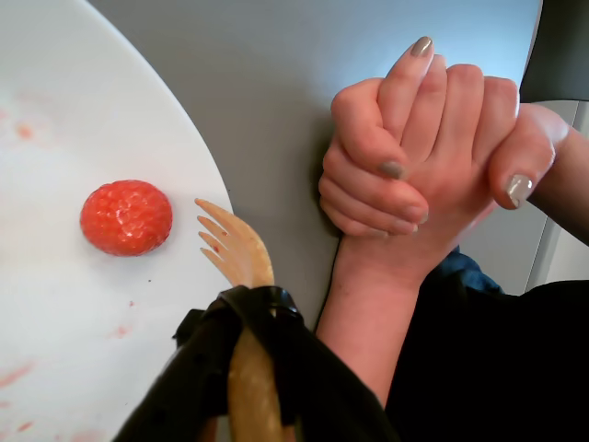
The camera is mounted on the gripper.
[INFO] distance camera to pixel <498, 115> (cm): 24
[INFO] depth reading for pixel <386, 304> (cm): 31
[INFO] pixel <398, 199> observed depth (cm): 25
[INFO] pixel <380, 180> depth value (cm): 25
